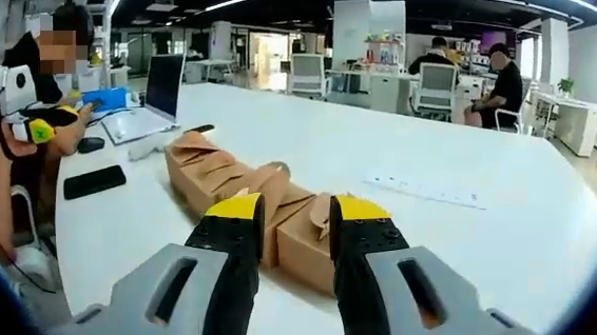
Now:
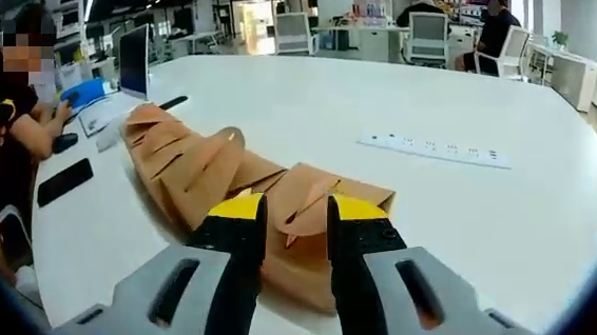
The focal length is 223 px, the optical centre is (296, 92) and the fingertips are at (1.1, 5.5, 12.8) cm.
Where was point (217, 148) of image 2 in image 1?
[268, 175]
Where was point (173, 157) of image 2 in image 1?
[226, 179]
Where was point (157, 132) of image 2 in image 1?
[213, 158]
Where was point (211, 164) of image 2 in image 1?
[263, 188]
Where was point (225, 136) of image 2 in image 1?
[273, 167]
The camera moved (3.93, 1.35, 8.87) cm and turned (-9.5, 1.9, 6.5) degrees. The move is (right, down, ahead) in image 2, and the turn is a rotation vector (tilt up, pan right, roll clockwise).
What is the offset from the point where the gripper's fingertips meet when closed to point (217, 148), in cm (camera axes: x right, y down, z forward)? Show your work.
Same point in image 1: (268, 175)
Lens distortion: too large to triangulate
Estimated depth: about 18.7 cm
Right of the camera: about -7.1 cm
Down from the camera: about 5.0 cm
From the fingertips = (right, down, depth) - fingertips = (-7.1, 5.0, 18.7) - (1.1, 5.5, 12.8) = (-8.2, -0.5, 5.9) cm
Between the fingers? no
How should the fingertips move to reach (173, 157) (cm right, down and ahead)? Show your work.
Same point in image 1: (226, 179)
Lens distortion: too large to triangulate
Estimated depth: about 21.0 cm
Right of the camera: about -13.5 cm
Down from the camera: about 7.2 cm
From the fingertips = (right, down, depth) - fingertips = (-13.5, 7.2, 21.0) - (1.1, 5.5, 12.8) = (-14.6, 1.7, 8.2) cm
Between the fingers? no
